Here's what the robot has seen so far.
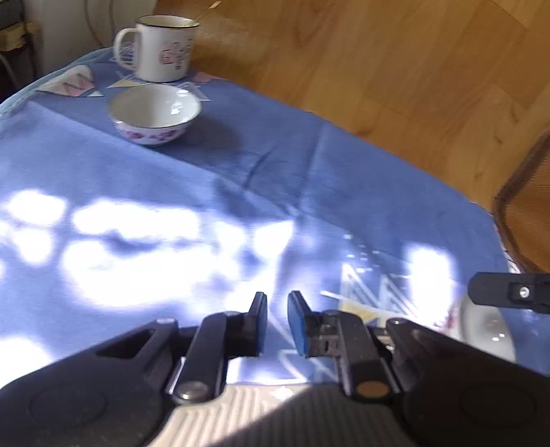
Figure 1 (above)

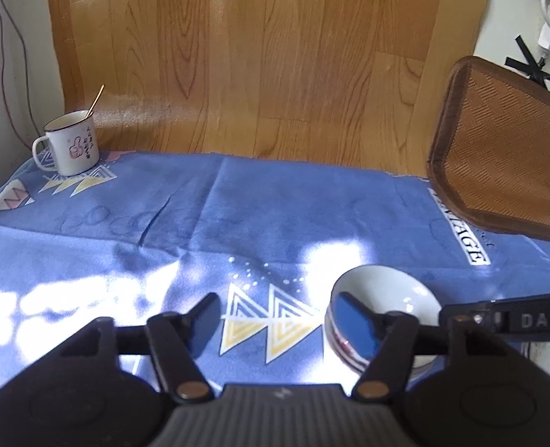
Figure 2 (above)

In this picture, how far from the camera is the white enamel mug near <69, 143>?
378mm

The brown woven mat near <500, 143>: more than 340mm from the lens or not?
Yes

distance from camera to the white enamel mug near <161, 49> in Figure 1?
328mm

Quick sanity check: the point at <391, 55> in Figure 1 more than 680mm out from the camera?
No

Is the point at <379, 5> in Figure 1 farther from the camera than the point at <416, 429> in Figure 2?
Yes

